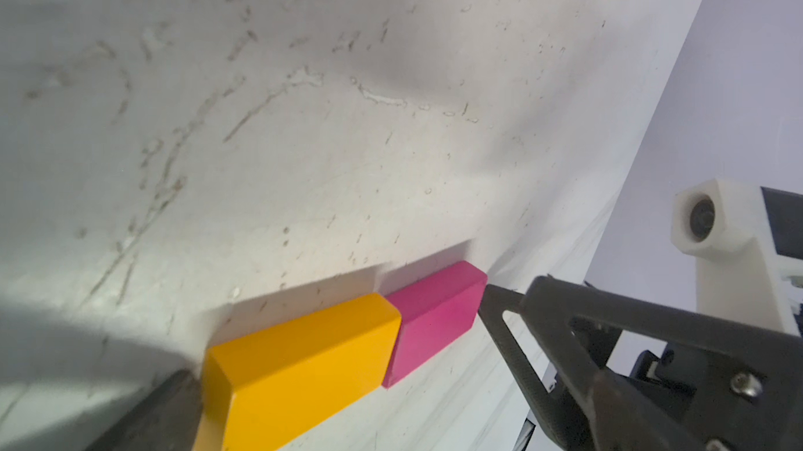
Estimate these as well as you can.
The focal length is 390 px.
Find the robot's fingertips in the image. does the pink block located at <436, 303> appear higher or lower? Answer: higher
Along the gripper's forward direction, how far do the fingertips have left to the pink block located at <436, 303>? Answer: 5.2 cm
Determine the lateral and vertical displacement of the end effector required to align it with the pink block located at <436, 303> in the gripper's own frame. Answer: 1.5 cm to the right and 2.4 cm down
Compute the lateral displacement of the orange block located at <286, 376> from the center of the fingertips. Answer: 2.9 cm to the left
